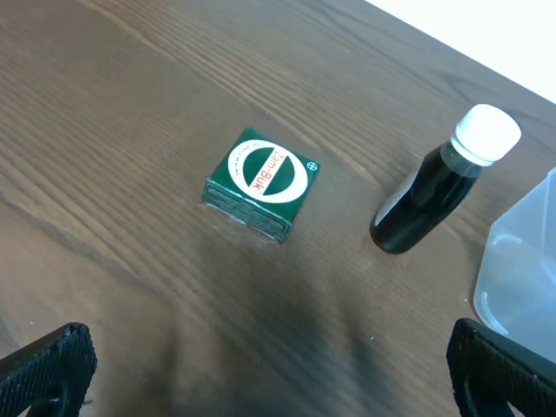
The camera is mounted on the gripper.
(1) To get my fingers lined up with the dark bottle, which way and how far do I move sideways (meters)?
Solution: 0.104 m to the right
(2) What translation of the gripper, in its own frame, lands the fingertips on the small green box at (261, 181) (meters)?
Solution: 0.001 m to the left, 0.021 m down, 0.162 m forward
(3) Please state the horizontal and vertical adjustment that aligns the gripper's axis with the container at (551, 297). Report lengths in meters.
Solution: 0.174 m to the right, 0.073 m down
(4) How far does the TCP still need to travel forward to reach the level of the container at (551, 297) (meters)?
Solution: 0.108 m
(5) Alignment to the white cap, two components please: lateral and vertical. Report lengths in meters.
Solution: 0.122 m to the right, 0.020 m up
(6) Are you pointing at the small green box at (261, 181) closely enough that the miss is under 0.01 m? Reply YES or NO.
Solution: NO
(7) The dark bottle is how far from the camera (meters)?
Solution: 0.234 m
